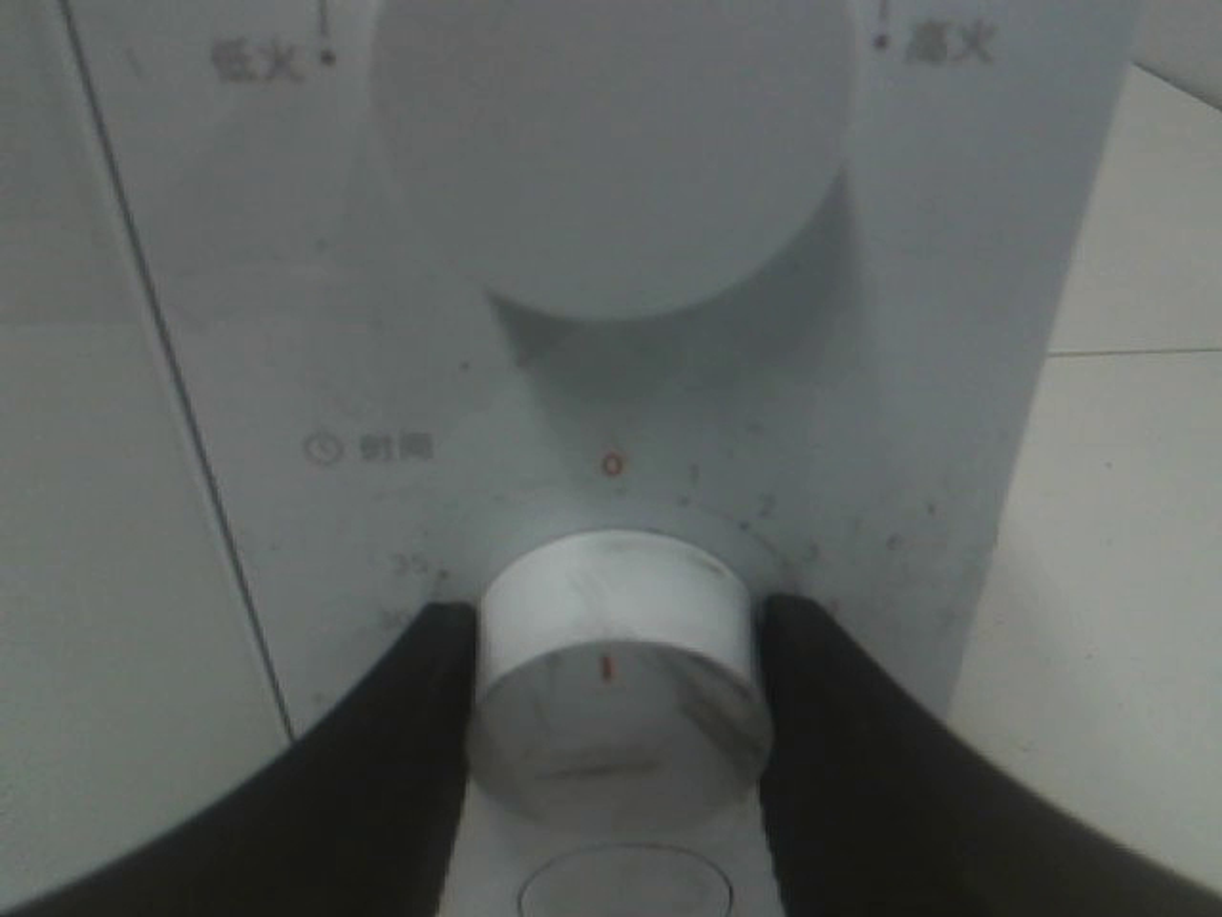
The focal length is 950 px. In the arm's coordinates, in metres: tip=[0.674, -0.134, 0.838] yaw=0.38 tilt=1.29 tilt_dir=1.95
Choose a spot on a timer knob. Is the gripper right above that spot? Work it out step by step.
Timer knob: pixel (611, 694)
Spot straight below the gripper: (611, 669)
Gap right in the picture ≈ 0.000 m
Gap up in the picture ≈ -0.011 m
Picture right, in the arm's axes = (cos(yaw), sin(yaw)) = (cos(0.38), sin(0.38)) = (0.929, 0.371)
Picture up, in the arm's axes = (-sin(yaw), cos(yaw)) = (-0.371, 0.929)
Move = gap right × picture right + gap up × picture up = 0.000 × (0.929, 0.371) + (-0.011) × (-0.371, 0.929) = (0.004, -0.010) m
Goal = tip + move = (0.674, -0.134) + (0.004, -0.010) = (0.678, -0.144) m
Distance to move = √(0.004² + (-0.010)²) = 0.011 m
Lined up (within 0.02 m)? 0.011 < 0.02, so yes
